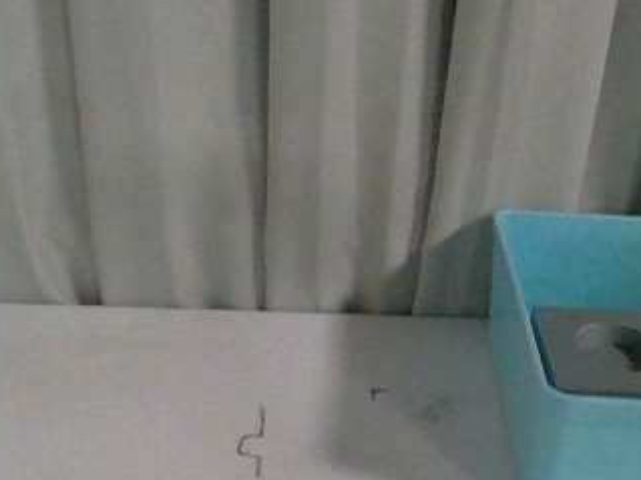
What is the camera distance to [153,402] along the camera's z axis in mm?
544

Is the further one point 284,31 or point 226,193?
point 226,193

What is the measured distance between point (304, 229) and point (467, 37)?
0.181m

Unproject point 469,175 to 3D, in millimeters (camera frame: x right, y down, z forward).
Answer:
(106, -45, 586)

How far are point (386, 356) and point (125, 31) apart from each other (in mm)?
293

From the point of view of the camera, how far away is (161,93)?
1.847 feet

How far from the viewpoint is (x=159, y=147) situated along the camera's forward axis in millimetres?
583

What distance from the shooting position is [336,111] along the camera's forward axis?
22.41 inches

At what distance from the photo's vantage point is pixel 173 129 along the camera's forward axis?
0.578m

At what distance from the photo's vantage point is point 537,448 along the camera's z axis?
0.428m

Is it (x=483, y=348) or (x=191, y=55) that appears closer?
(x=191, y=55)

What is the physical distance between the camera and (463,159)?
58.0 cm

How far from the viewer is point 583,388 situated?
0.435 meters

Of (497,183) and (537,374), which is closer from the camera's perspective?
(537,374)

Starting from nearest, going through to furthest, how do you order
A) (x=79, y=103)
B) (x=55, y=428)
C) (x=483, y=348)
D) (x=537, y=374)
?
(x=537, y=374)
(x=55, y=428)
(x=79, y=103)
(x=483, y=348)

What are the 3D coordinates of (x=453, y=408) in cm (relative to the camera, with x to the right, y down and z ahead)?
(9.2, 11.7, 54.8)

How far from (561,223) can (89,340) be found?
366mm

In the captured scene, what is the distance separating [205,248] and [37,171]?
0.138m

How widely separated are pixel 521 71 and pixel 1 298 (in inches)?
17.27

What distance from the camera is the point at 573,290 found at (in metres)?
0.618

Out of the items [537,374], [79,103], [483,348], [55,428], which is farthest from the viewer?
[483,348]

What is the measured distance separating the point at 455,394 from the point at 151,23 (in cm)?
32.4

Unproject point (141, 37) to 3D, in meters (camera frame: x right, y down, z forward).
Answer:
(-0.118, -0.132, 0.543)
